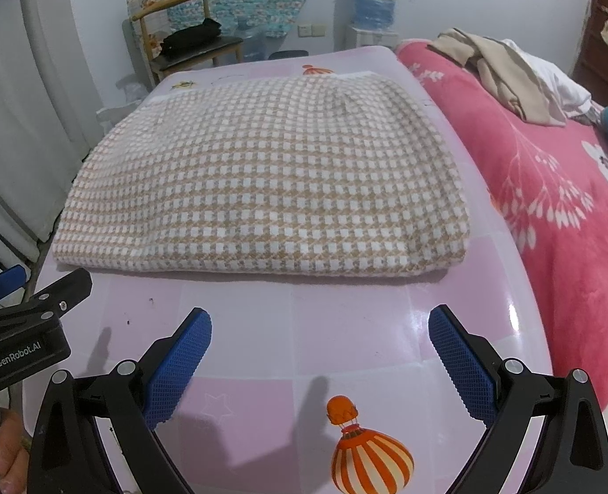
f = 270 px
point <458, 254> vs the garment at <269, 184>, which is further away The garment at <269, 184>.
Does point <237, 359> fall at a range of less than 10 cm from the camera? Nope.
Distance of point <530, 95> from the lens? 27.1 cm.
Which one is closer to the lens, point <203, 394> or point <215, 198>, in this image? Point <203, 394>.
